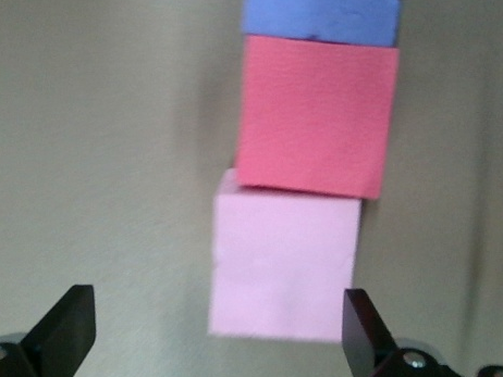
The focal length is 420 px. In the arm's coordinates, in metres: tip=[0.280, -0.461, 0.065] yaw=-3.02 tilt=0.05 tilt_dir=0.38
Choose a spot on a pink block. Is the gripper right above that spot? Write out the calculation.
Pink block: at (316, 98)
Going straight down, the gripper lands at: (223, 295)
Gap right in the picture ≈ 0.039 m
Gap up in the picture ≈ 0.082 m
Picture right, in the arm's axes = (cos(yaw), sin(yaw)) = (cos(-3.02), sin(-3.02)) = (-0.993, -0.121)
Picture up, in the arm's axes = (-sin(yaw), cos(yaw)) = (0.121, -0.993)
Move = gap right × picture right + gap up × picture up = 0.039 × (-0.993, -0.121) + 0.082 × (0.121, -0.993) = (-0.029, -0.086) m
Goal = tip + move = (0.280, -0.461) + (-0.029, -0.086) = (0.251, -0.547) m
Length of the move = √((-0.029)² + (-0.086)²) = 0.091 m
Lined up (within 0.02 m)? 0.091 ≥ 0.02, so no
